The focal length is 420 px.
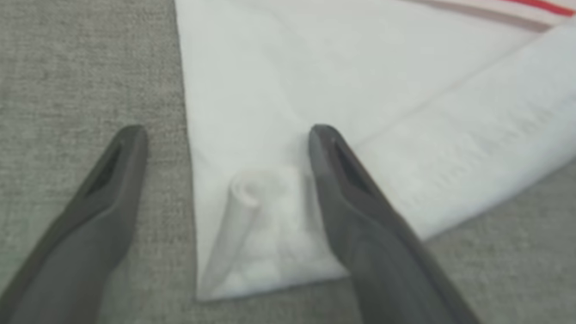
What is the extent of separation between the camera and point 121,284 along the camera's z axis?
0.086 meters

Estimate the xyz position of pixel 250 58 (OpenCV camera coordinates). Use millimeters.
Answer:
(-10, -28, 112)

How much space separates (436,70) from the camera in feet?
0.379

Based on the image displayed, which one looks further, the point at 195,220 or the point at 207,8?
the point at 207,8

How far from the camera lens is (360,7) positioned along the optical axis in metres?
0.124

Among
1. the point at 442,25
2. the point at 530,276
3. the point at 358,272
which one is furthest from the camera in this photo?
the point at 442,25

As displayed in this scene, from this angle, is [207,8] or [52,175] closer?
[52,175]

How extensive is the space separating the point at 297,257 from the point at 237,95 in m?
0.042

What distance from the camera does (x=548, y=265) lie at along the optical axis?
4.08 inches

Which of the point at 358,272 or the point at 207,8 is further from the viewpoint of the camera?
the point at 207,8

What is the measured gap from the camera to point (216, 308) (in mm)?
88

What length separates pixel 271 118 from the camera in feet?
0.345

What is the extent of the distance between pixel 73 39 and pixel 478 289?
0.382ft

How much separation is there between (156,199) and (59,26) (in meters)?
0.059

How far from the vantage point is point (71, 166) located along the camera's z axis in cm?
9.4

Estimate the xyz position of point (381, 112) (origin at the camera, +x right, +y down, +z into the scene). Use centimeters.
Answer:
(2.3, -1.3, 10.9)

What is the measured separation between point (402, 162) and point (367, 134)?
0.036ft

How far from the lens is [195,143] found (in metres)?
0.100

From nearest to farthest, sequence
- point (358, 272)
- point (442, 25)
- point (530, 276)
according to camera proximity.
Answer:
point (358, 272) → point (530, 276) → point (442, 25)

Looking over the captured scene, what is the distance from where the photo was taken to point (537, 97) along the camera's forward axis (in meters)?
0.110

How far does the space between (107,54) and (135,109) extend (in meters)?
0.019

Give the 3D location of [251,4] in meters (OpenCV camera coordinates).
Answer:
(-0.011, -0.046, 0.119)

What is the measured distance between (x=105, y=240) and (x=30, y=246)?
0.083 ft
